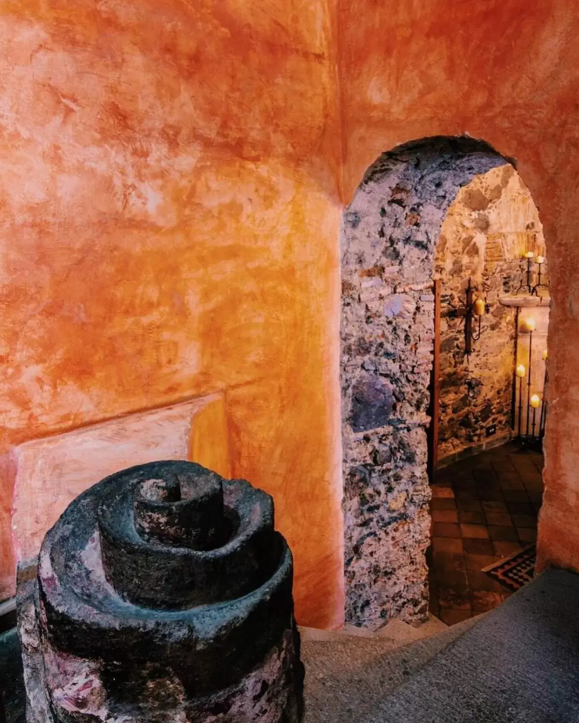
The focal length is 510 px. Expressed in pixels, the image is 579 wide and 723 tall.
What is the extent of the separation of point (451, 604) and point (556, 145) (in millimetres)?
3495

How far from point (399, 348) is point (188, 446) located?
162 centimetres

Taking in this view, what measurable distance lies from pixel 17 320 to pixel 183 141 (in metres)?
1.06

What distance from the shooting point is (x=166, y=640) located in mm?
1091

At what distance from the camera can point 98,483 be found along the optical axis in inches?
60.2

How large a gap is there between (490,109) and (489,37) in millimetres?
288

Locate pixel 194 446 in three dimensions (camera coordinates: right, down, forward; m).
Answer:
(-0.44, 0.40, 2.39)

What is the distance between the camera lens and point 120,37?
6.73 ft

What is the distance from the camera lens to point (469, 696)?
5.27 feet

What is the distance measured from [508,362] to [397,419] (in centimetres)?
409

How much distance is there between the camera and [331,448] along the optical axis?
3161mm

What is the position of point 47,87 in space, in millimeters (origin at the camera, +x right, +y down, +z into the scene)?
(-895, -1013, 1898)

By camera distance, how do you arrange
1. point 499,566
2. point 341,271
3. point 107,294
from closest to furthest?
point 107,294
point 341,271
point 499,566

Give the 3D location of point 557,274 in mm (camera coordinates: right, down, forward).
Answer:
(1060, -345, 2025)

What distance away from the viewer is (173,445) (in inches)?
90.9

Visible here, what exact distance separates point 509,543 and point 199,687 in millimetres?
4535

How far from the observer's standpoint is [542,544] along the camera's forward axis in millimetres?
2267

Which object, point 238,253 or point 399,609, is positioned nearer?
point 238,253

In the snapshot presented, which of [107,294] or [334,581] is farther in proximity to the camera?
[334,581]

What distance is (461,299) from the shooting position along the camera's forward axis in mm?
6156

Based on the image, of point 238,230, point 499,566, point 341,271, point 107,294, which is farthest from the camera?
point 499,566

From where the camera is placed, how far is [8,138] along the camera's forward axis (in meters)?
1.83

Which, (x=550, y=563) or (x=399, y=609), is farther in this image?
(x=399, y=609)
